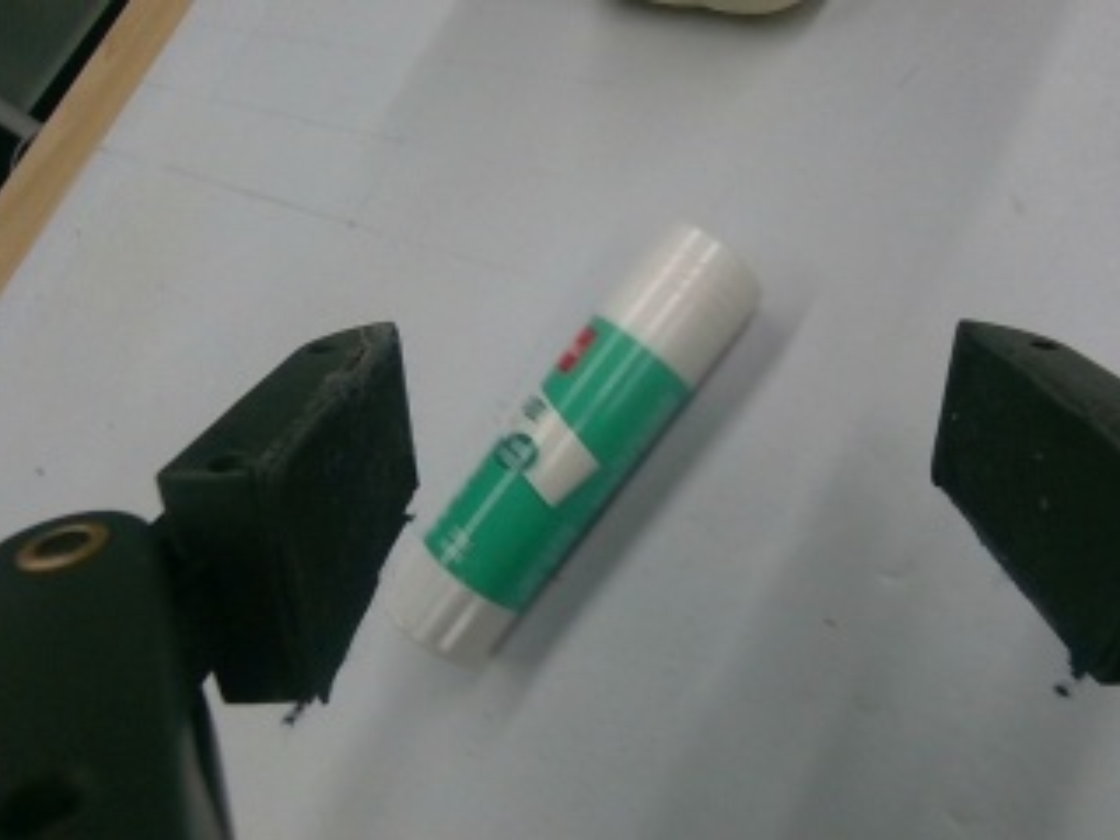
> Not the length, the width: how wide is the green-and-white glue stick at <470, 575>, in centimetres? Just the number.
2.4
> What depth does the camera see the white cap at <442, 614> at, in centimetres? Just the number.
14.2
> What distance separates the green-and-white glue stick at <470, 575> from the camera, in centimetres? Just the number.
14.2
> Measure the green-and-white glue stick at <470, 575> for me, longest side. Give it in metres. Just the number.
0.094
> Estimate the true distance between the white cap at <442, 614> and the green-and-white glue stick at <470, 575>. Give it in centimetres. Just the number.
0.9
